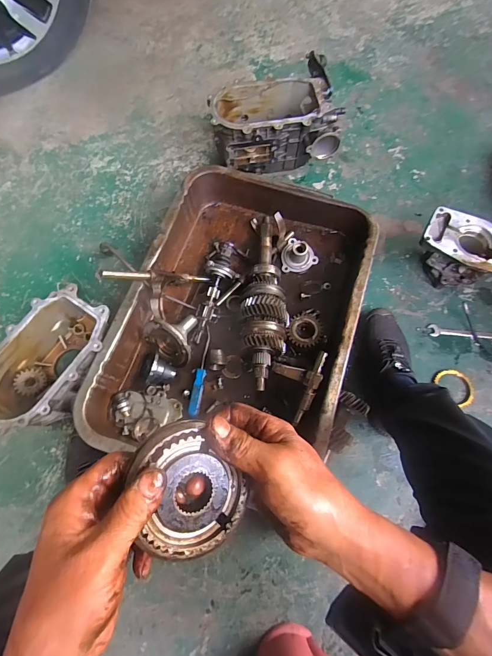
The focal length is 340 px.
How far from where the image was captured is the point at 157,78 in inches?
39.45

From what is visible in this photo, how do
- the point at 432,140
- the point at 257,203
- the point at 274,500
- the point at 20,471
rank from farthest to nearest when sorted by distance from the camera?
the point at 432,140, the point at 257,203, the point at 20,471, the point at 274,500

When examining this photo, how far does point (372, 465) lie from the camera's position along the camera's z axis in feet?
2.171

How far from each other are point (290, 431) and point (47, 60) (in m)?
1.236

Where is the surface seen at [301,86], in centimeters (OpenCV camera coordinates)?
(12.7, -55.7, 77.9)

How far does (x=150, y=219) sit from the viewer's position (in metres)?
0.840

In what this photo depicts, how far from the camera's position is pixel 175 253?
0.774 m

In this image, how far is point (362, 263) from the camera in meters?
0.690

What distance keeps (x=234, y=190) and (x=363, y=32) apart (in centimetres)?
75.0

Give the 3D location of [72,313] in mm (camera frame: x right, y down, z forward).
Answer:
(-372, -32, 721)

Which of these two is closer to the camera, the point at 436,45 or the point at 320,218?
the point at 320,218

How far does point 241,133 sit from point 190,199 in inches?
7.15

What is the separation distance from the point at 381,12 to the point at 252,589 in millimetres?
1562

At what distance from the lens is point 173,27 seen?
3.580ft

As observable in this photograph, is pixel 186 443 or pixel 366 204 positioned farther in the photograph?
pixel 366 204

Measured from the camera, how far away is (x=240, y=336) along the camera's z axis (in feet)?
2.319

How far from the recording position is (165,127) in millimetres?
955

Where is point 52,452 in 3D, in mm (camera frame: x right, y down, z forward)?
(-385, 246, 668)

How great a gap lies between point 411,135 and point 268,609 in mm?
1113

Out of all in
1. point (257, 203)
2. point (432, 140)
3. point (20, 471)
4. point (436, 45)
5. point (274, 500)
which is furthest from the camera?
point (436, 45)

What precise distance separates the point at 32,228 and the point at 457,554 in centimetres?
97.6

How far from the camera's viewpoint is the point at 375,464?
66.2 centimetres

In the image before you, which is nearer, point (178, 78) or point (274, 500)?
point (274, 500)
